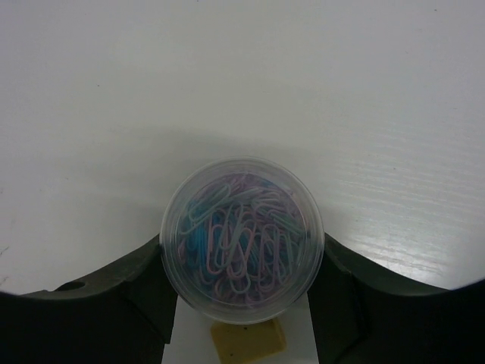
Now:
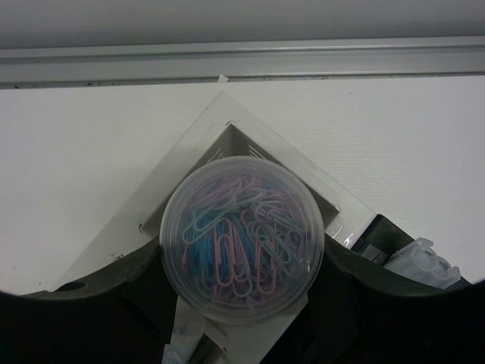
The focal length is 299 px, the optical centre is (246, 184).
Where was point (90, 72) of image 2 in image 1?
out of view
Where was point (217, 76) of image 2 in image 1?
out of view
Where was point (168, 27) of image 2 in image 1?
out of view
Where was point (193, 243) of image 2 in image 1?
moved
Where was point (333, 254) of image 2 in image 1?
on the gripper
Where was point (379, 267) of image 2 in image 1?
on the gripper
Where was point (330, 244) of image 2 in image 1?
on the gripper
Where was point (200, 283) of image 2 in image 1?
moved
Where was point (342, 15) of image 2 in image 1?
out of view
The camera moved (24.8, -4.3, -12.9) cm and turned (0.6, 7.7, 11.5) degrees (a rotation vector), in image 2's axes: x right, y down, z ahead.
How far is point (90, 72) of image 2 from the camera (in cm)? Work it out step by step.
Match in image 1: out of view, so can't triangulate
Depth ≈ 32.2 cm
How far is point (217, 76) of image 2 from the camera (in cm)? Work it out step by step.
Match in image 1: out of view, so can't triangulate
Depth ≈ 31.7 cm
